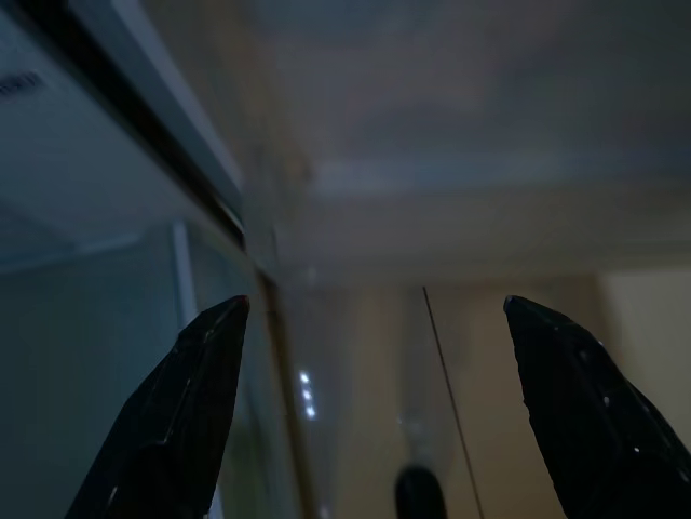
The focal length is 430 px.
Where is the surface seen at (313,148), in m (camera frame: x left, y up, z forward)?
(0.027, 0.093, 0.360)

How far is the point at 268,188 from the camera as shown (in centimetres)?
33.1

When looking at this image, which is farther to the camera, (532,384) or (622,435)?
(532,384)

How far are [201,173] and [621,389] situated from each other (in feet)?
1.08

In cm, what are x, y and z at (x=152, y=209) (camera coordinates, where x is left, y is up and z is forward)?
(17.0, 4.5, 37.9)

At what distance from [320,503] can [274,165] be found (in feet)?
1.71

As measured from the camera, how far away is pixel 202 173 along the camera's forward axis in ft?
1.12

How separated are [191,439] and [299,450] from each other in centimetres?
62.6

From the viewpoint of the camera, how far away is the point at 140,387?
76 mm

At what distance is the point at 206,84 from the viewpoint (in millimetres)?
232

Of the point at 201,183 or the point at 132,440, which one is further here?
the point at 201,183

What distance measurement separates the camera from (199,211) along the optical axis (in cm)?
40.4

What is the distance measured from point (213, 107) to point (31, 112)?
11.6 cm

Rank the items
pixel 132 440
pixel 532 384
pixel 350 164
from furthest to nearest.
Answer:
pixel 350 164
pixel 532 384
pixel 132 440

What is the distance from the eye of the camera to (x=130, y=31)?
179mm

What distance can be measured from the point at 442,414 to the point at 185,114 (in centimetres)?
57.3

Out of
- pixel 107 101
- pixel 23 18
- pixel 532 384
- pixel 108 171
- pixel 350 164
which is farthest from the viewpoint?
pixel 350 164

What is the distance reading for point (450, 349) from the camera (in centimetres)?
66.8

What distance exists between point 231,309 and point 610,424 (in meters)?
0.08

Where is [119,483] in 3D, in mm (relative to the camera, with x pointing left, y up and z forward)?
(32, -32, 61)

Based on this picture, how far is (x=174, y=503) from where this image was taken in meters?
0.07

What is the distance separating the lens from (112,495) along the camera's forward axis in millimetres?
61
